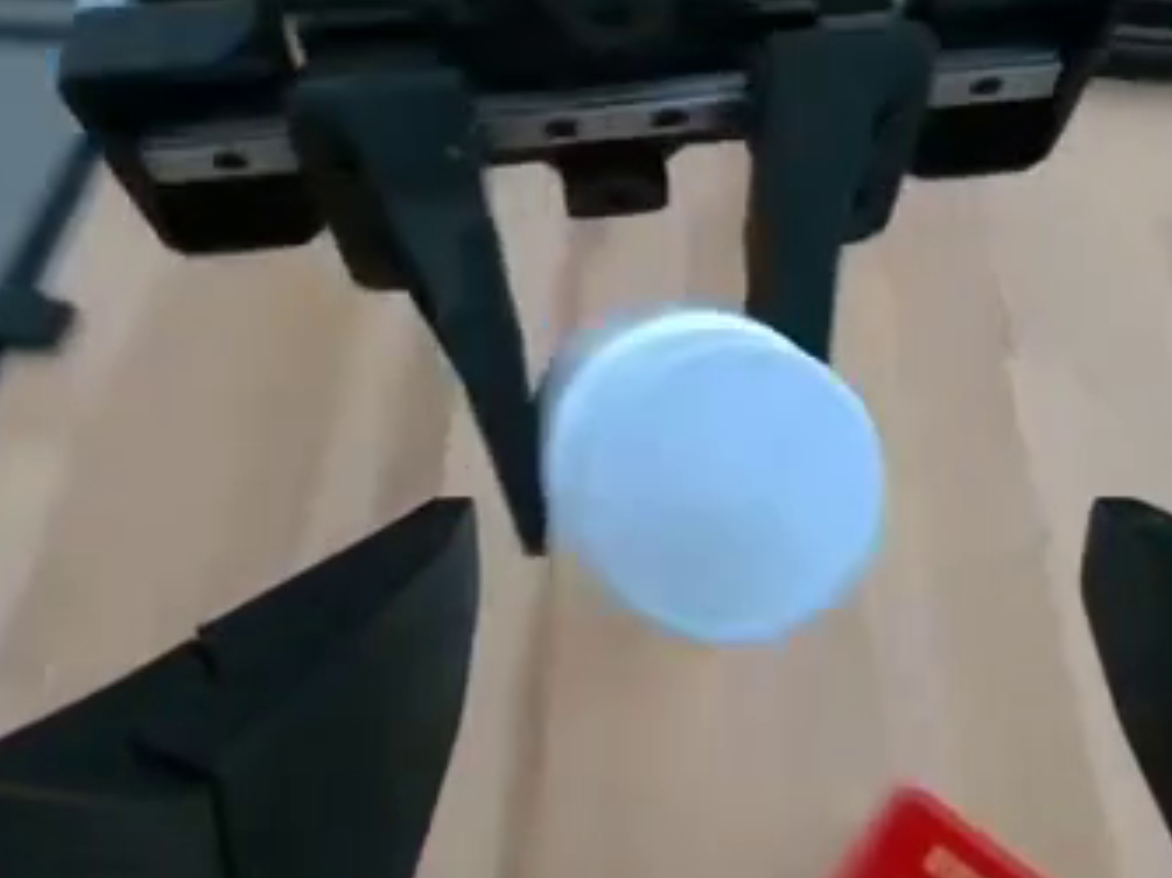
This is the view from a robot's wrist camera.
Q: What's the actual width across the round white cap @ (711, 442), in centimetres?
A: 3.8 cm
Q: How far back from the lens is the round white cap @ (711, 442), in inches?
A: 4.9 in
